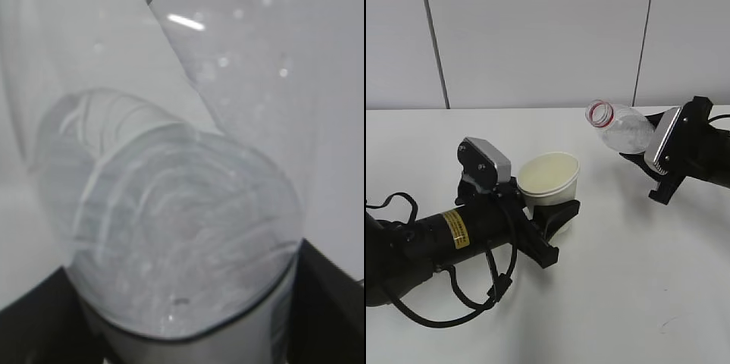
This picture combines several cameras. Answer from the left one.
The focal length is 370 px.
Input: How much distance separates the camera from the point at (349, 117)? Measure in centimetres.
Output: 34.0 centimetres
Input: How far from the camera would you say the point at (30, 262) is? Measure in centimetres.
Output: 19.8 centimetres
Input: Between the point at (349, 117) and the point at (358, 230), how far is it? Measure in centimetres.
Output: 10.6 centimetres
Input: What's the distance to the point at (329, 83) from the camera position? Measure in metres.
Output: 0.348 metres
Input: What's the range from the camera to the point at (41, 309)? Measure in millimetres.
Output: 81 millimetres
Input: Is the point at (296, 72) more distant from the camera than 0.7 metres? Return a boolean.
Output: false
